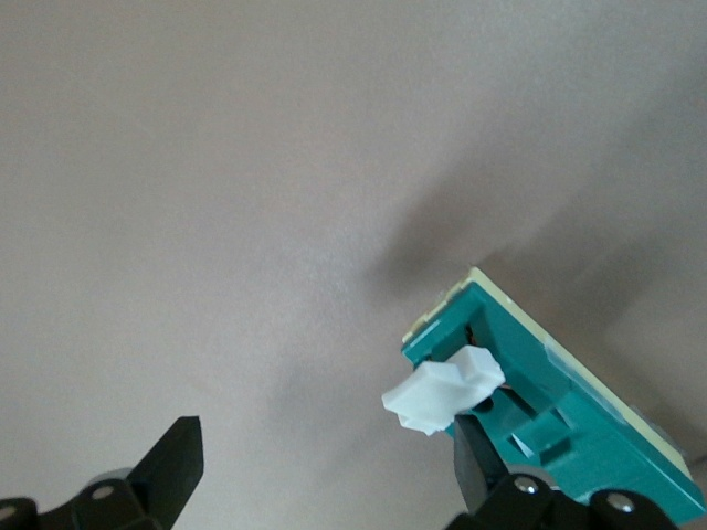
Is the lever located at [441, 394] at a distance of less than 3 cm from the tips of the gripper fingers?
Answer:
no
